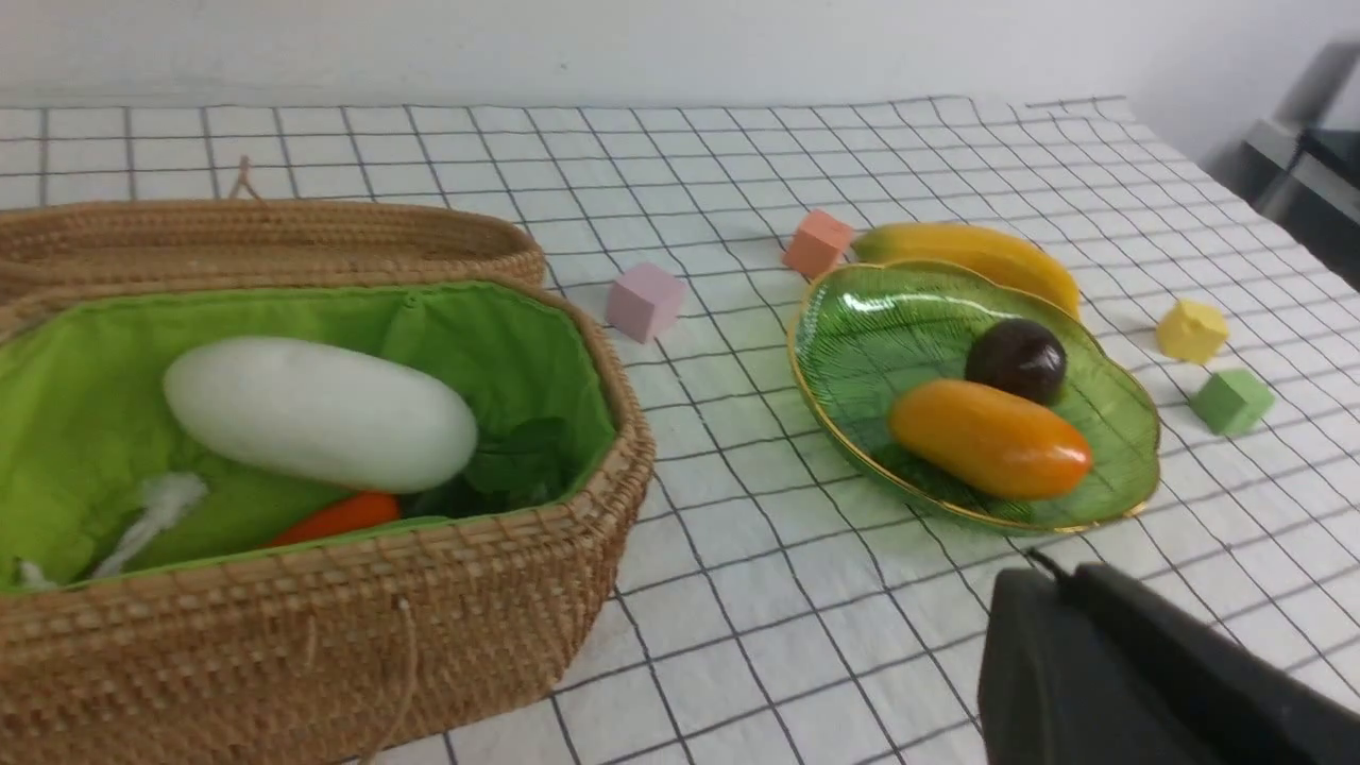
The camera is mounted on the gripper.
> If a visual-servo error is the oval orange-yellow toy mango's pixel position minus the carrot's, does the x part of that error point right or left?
right
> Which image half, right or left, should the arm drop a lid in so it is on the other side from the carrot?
right
